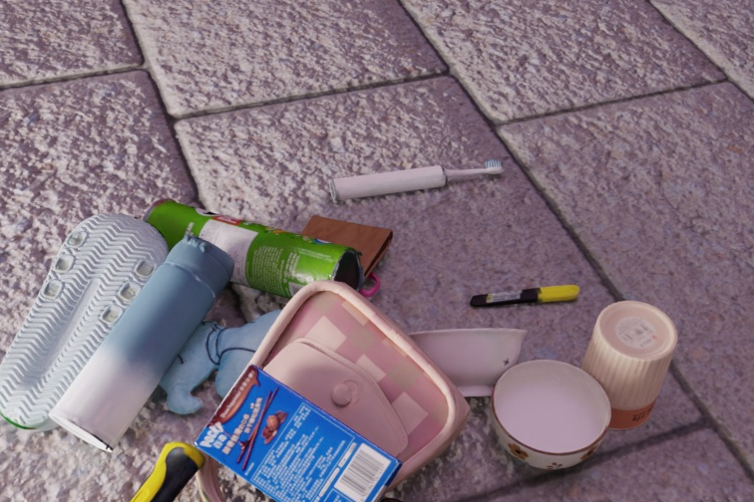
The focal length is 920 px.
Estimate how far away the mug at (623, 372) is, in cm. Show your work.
Opposite edges: (652, 305), (609, 427)
Real span parallel to the image plane ≈ 12.9 cm
Span in the image = sqrt((652 - 609)^2 + (427 - 305)^2) = 129 px
Depth = focal length * real span / span in the image = 920 * 12.9 / 129 = 92.0 cm
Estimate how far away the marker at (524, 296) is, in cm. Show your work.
Opposite edges: (469, 300), (579, 292)
Real span parallel to the image plane ≈ 12.2 cm
Span in the image = sqrt((579 - 469)^2 + (300 - 292)^2) = 110 px
Depth = focal length * real span / span in the image = 920 * 12.2 / 110 = 102.0 cm
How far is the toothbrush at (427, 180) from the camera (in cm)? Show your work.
Opposite edges: (330, 190), (503, 169)
Real span parallel to the image plane ≈ 21.4 cm
Span in the image = sqrt((503 - 330)^2 + (190 - 169)^2) = 174 px
Depth = focal length * real span / span in the image = 920 * 21.4 / 174 = 113.1 cm
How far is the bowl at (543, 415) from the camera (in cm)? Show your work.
Opposite edges: (490, 415), (611, 415)
Real span parallel to the image plane ≈ 11.6 cm
Span in the image = 611 - 490 = 121 px
Depth = focal length * real span / span in the image = 920 * 11.6 / 121 = 88.2 cm
